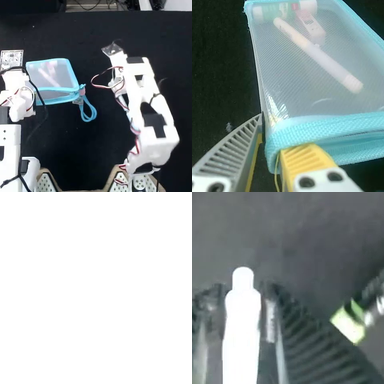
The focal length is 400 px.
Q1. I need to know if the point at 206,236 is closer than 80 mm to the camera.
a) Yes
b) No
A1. b

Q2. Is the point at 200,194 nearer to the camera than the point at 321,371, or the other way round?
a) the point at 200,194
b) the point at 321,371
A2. b

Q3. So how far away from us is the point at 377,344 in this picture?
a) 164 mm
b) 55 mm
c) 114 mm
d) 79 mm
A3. a

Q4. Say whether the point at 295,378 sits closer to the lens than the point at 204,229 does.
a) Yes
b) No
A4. a

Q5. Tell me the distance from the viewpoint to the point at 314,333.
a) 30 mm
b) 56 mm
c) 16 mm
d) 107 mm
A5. d

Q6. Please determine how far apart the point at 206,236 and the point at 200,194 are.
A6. 15 mm

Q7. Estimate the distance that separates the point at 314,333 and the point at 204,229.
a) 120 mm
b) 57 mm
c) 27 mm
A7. b

